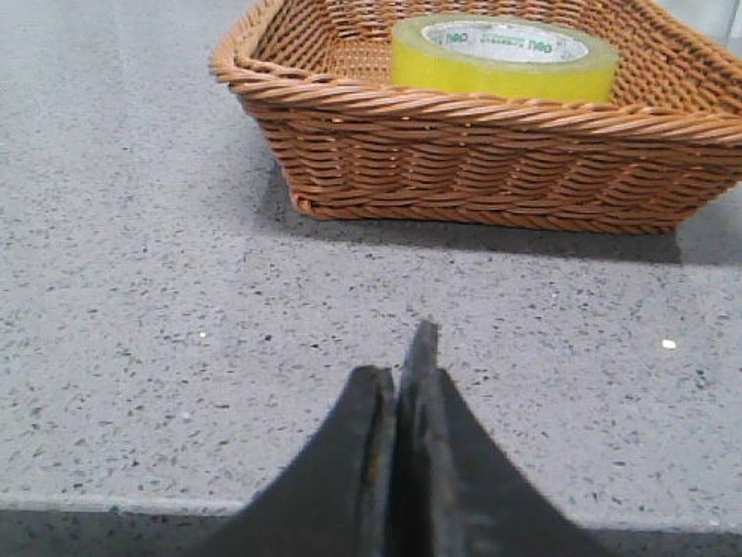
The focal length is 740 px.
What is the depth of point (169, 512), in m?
0.180
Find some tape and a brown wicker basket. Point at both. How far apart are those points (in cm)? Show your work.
Tape: pixel (471, 67), depth ≈ 31.6 cm
Brown wicker basket: pixel (367, 148), depth ≈ 28.0 cm
Gap in the image plane ≈ 5.8 cm
Depth gap = 31.6 − 28.0 = 3.6 cm
Distance = √(gap in the image plane² + depth gap²) = √(5.8² + 3.6²) = 6.8 cm
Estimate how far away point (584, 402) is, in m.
0.227
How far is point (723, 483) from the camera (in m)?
0.202
